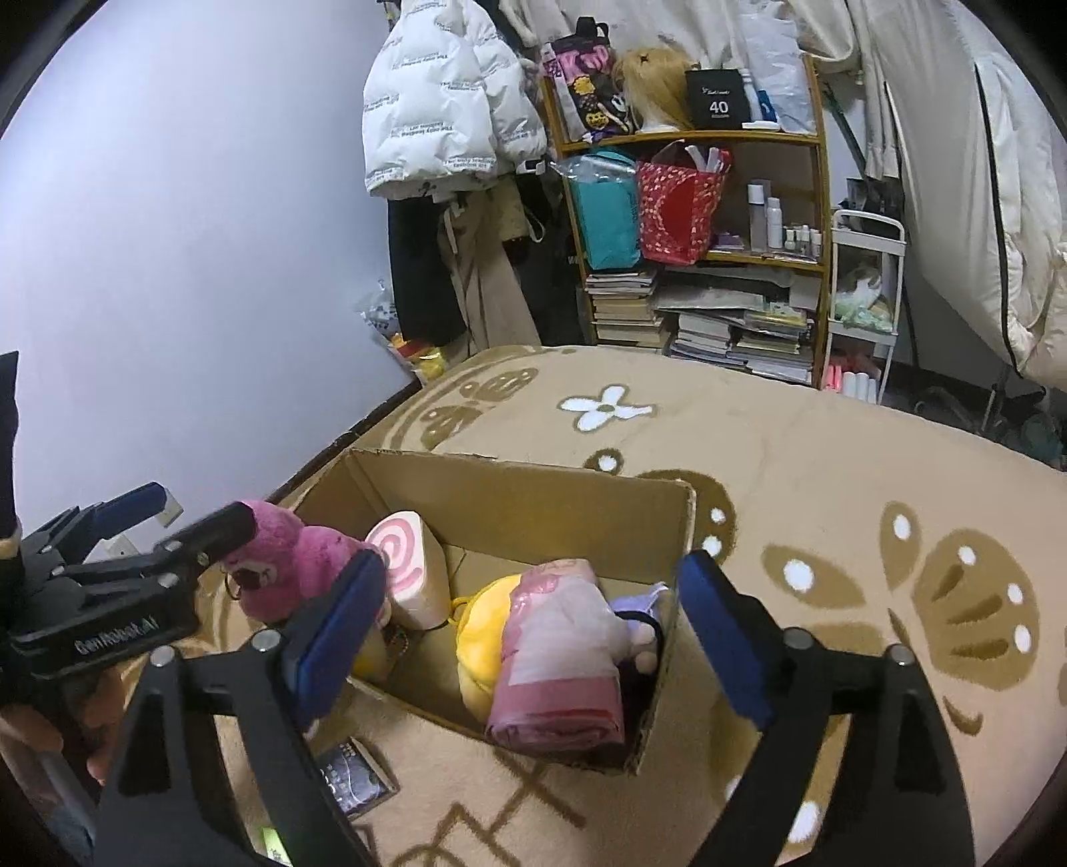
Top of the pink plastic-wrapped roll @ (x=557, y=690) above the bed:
118 mm.
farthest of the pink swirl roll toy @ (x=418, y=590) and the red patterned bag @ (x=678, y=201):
The red patterned bag.
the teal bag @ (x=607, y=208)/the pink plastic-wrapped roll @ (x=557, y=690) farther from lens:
The teal bag.
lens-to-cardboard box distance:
280 mm.
